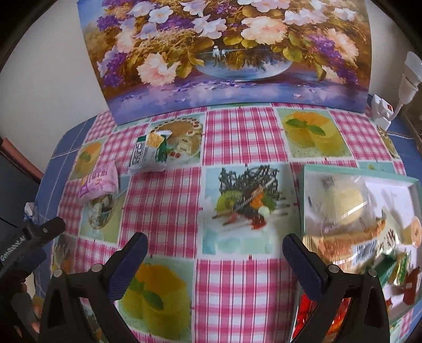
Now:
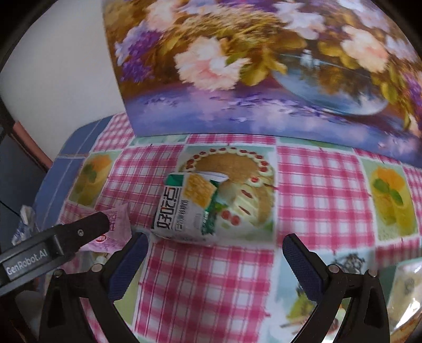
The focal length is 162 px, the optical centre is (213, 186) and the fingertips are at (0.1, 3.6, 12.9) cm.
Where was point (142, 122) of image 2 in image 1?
[121, 113]
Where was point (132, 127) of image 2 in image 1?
[114, 119]
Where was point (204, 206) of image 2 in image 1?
[157, 147]
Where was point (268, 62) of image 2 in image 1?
[191, 60]
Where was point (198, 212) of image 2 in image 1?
[154, 150]
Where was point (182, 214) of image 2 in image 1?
[145, 154]
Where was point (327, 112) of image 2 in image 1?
[239, 81]
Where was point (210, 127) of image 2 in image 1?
[164, 109]
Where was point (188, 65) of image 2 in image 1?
[146, 72]
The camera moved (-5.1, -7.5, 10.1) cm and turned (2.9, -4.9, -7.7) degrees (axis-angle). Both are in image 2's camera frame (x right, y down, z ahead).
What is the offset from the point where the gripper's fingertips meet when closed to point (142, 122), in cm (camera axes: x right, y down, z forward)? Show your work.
In image 1: (121, 113)
Lens distortion: too large to triangulate
Depth ≈ 23.6 cm
Right of the camera ≈ -11.8 cm
Down from the camera ≈ -10.6 cm
From the fingertips = (right, down, depth) − fingertips = (-11.8, -10.6, 23.6) − (0.1, 3.6, 12.9) = (-11.9, -14.2, 10.7) cm
Is that point where the fingertips would close? no
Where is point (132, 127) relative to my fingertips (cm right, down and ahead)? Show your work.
In image 1: (114, 119)
Lens distortion: too large to triangulate
Depth ≈ 24.9 cm
Right of the camera ≈ -14.4 cm
Down from the camera ≈ -10.4 cm
From the fingertips = (right, down, depth) − fingertips = (-14.4, -10.4, 24.9) − (0.1, 3.6, 12.9) = (-14.5, -14.0, 12.0) cm
Is that point where the fingertips would close? no
